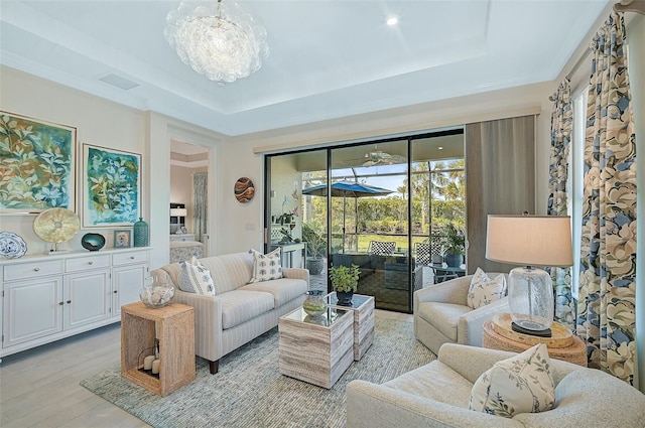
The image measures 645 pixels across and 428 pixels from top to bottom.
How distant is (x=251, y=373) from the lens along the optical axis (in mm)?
2520

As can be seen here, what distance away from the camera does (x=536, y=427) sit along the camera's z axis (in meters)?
0.86

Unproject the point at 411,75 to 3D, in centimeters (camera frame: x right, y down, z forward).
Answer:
(99, -155, 332)

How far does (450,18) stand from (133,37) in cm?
305

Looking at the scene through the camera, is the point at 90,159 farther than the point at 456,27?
Yes

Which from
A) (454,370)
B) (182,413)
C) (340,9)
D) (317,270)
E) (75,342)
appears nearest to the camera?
(454,370)

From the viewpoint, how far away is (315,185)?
5012 millimetres

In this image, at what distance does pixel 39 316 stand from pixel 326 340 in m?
2.82

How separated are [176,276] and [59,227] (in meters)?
1.55

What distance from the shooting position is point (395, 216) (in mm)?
4332

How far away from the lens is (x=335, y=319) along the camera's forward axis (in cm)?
246

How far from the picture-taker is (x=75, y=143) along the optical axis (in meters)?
3.46

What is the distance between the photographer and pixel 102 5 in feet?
8.39

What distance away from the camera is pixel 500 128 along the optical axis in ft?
11.2

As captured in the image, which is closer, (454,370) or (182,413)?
(454,370)

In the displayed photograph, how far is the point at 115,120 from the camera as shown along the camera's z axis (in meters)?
3.90

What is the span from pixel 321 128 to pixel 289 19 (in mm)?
2046

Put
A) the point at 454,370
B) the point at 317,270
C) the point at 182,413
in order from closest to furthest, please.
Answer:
the point at 454,370 < the point at 182,413 < the point at 317,270

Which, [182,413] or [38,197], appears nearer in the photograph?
[182,413]

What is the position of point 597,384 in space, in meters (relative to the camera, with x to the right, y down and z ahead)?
(0.95, 0.59, 1.03)

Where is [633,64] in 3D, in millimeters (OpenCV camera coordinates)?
(1736, -833, 1667)

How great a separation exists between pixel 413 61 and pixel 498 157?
4.78 ft

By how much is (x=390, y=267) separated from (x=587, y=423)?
11.6 feet
